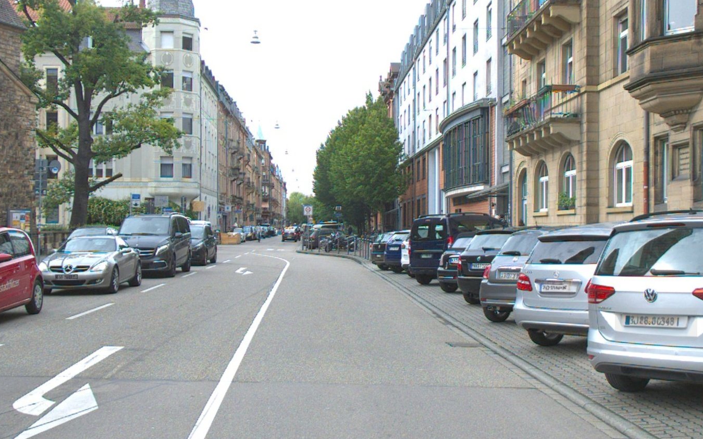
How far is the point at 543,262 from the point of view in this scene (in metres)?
10.7

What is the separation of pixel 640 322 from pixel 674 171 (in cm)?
1545

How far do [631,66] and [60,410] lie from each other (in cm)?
1811

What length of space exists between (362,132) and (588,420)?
6145 centimetres

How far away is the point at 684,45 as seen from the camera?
778 inches

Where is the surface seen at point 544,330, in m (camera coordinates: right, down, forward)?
(2.48, 1.36, 10.81)

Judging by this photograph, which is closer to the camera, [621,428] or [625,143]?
[621,428]

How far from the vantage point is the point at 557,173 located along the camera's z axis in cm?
3014

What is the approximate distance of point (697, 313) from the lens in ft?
21.6

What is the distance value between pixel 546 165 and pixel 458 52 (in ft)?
76.1

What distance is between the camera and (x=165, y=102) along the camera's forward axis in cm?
7254

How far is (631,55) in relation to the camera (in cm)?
2140

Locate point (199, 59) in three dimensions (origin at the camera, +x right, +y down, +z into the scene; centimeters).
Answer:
(-1362, -1377, 7574)

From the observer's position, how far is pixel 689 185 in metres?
20.5

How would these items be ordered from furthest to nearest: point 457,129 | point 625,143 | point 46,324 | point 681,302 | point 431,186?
point 431,186 → point 457,129 → point 625,143 → point 46,324 → point 681,302

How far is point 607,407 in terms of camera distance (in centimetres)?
749

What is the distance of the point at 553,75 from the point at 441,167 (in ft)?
95.6

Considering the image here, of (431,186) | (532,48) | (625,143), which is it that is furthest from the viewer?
(431,186)

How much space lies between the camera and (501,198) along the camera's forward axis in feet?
137

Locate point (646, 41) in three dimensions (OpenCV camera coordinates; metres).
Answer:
(7.11, -4.07, 20.33)

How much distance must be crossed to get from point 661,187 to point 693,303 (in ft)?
54.7

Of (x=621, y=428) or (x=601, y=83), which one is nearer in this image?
(x=621, y=428)

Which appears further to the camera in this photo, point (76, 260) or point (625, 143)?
point (625, 143)
